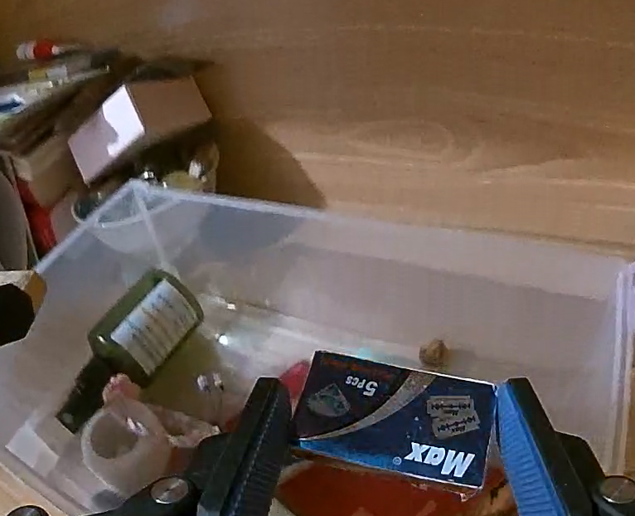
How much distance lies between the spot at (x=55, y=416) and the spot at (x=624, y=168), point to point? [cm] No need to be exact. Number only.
34
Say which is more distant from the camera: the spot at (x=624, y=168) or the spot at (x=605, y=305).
spot at (x=624, y=168)
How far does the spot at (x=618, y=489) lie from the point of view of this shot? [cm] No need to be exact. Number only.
7
